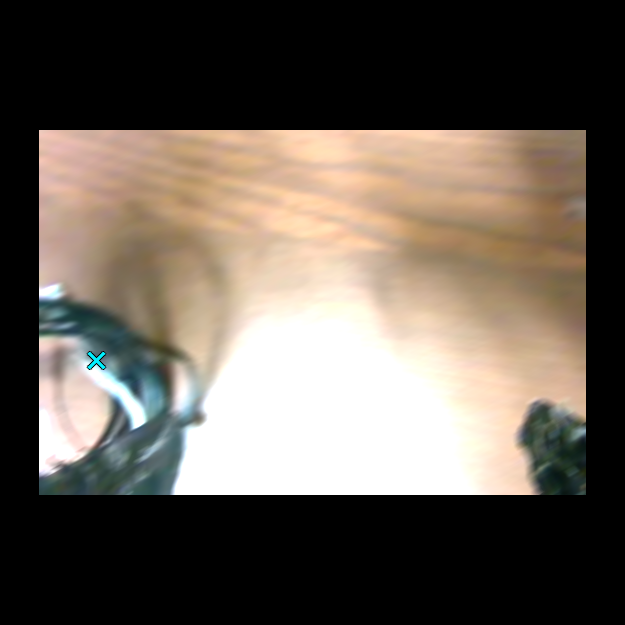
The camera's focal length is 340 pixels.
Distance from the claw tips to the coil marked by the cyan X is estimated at 9 inches.
